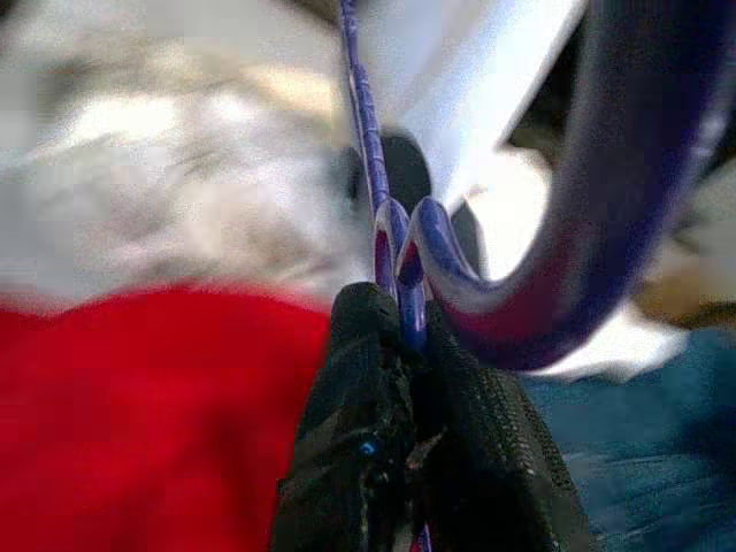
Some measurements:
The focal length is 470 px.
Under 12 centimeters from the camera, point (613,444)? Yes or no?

no

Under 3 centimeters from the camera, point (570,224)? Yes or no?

no

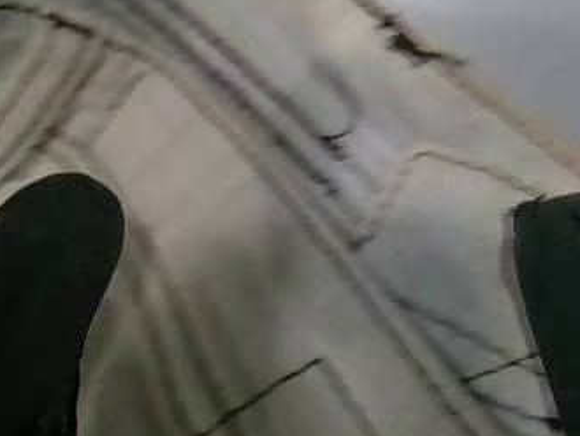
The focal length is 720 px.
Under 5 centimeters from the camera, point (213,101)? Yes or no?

no

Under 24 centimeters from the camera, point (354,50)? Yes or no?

yes

